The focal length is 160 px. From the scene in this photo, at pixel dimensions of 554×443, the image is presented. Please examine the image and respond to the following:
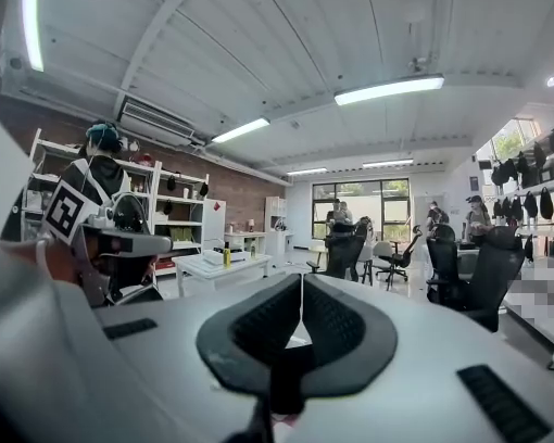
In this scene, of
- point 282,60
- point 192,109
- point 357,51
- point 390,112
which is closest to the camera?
point 357,51

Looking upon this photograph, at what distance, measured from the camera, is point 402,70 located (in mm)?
1001

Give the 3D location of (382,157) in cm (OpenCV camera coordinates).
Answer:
(276.0, -162.2, 349.7)

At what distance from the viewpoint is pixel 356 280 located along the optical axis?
181.4cm

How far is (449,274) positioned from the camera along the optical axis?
934 millimetres

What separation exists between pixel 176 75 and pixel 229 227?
351.7 cm

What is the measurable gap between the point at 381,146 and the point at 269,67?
9.290 feet

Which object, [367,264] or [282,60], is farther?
[367,264]

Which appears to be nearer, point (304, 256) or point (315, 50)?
point (315, 50)

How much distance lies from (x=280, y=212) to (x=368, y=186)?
3.009 metres

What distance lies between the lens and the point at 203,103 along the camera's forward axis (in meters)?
2.105

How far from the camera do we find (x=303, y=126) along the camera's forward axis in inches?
103.63

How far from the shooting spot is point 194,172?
3581mm

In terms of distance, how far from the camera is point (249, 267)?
1.487 metres

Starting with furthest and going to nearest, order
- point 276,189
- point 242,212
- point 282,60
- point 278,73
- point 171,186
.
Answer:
point 276,189 > point 242,212 > point 171,186 > point 278,73 > point 282,60

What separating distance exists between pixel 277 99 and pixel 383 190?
3969 mm

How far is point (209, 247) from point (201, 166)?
1874mm

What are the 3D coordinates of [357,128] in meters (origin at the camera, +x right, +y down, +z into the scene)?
(1.458, -1.690, 2.442)

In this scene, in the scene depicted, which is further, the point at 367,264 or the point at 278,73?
the point at 367,264

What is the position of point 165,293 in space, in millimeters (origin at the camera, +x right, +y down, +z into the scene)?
(-1684, 1115, 2250)

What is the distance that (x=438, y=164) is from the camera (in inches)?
119.73

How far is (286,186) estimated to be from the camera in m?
5.689

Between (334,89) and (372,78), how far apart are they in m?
0.511
